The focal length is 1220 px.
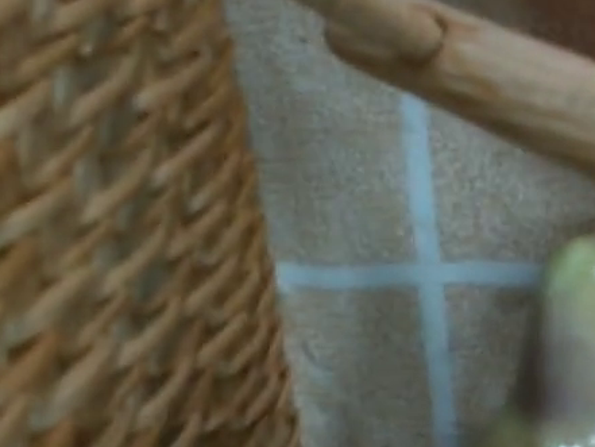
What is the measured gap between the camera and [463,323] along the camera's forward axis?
14.5 cm

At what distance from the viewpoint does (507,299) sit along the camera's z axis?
0.14 metres

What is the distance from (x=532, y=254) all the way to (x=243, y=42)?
4.0 cm

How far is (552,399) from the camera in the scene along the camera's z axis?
0.12m

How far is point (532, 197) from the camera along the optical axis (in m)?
0.14

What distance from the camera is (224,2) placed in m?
0.14

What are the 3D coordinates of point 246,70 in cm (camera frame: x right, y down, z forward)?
(-0.6, -1.8, 14.1)

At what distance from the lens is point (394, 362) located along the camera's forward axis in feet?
0.49

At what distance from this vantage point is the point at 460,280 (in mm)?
143

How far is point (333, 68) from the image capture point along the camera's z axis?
13.9cm

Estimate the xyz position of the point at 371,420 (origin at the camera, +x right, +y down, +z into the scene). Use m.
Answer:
(0.009, 0.024, 0.151)

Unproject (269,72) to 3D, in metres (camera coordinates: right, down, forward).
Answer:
(-0.003, -0.017, 0.140)

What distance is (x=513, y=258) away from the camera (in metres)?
0.14
